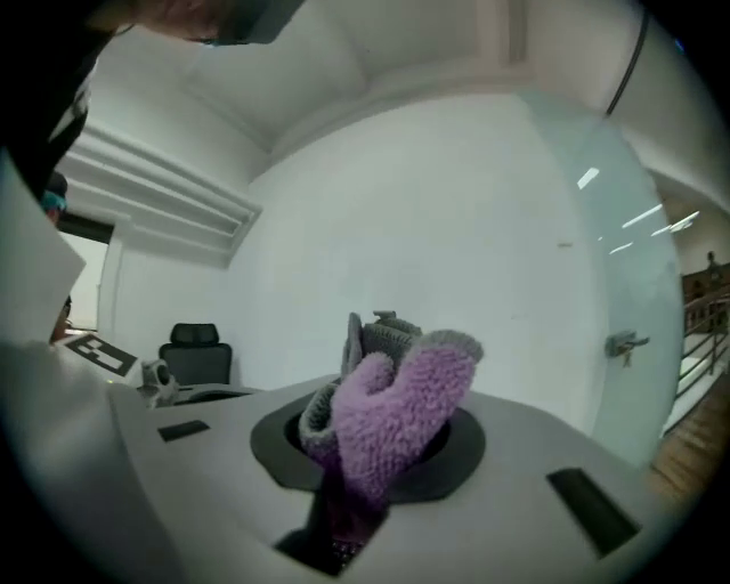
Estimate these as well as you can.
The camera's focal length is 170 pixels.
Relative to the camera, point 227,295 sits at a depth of 50.5 inches.
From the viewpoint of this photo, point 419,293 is 27.5 inches away.
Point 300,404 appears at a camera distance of 2.5 inches.
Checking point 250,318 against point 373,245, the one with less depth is point 373,245.
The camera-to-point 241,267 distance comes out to 48.4 inches.
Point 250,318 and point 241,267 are 17.8 inches apart.
